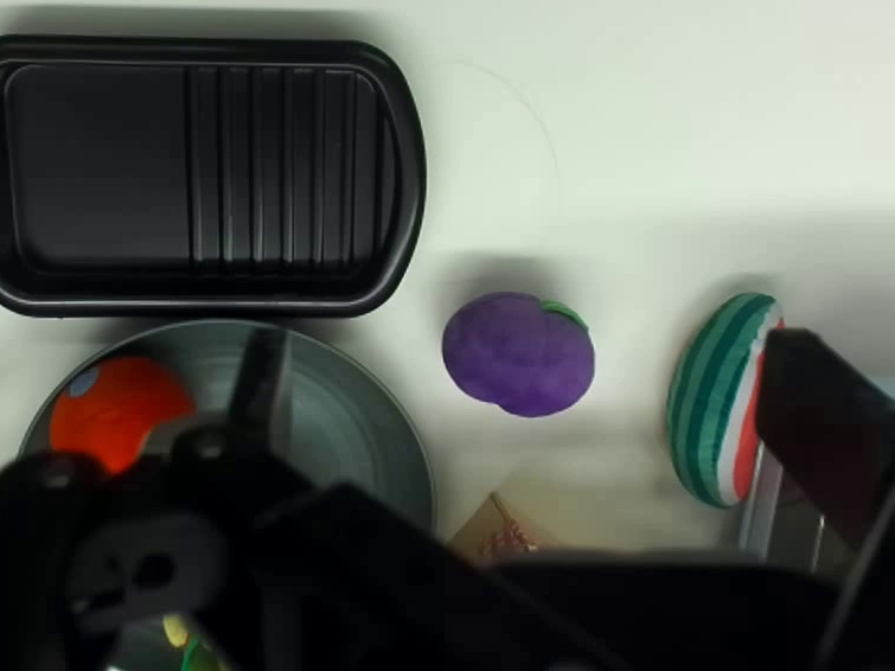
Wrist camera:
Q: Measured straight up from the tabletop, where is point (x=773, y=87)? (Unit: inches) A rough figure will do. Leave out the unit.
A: 0
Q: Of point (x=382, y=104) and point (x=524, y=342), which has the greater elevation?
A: point (x=524, y=342)
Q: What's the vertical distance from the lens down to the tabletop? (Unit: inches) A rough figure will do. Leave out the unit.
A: 19
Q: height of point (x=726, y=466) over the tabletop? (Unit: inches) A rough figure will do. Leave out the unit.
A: 2
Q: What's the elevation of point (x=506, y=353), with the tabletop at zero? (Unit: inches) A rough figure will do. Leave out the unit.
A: 2
